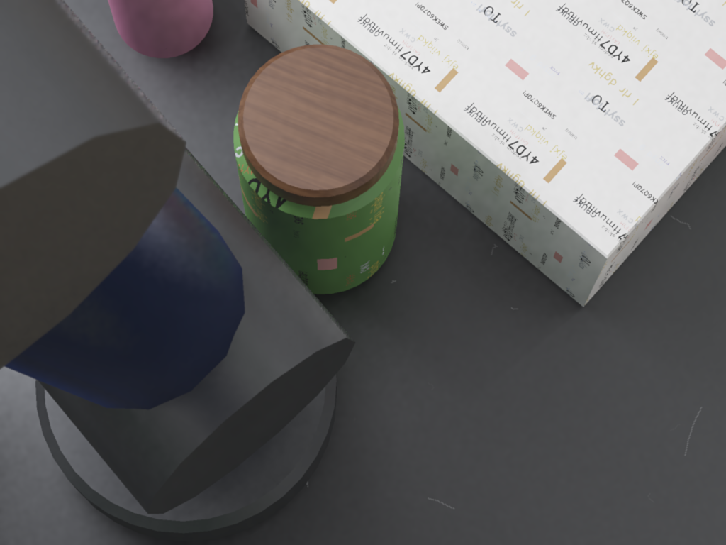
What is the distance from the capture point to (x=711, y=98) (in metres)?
0.752

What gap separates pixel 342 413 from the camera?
2.625ft

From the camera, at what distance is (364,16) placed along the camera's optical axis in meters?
0.759

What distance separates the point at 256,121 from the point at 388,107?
46 millimetres

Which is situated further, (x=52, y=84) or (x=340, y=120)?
(x=340, y=120)

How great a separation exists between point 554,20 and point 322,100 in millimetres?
117

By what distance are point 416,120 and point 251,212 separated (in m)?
0.079

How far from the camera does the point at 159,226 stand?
0.499 metres

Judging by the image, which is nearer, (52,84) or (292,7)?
(52,84)

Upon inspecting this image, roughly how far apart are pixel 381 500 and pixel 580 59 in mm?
191

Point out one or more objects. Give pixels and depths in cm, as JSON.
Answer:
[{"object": "jar", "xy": [322, 163], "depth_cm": 68.4}]

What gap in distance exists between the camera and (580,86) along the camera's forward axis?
752 millimetres

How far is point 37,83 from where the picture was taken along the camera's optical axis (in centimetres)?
33.6

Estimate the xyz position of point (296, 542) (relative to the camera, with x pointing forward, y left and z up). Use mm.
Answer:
(787, 26, -107)

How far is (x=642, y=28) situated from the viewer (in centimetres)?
75.8

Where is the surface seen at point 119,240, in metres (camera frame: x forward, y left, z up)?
(0.391, 0.048, 0.006)

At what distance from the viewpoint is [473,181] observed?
0.782m

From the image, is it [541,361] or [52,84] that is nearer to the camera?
[52,84]
